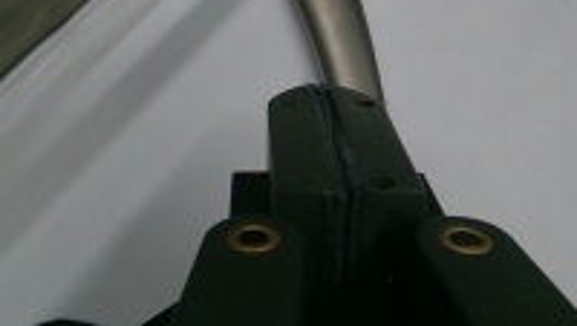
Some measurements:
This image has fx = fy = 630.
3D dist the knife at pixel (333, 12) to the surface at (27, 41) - 0.076 metres
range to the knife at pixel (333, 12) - 0.161 metres
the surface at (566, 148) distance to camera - 0.158 metres
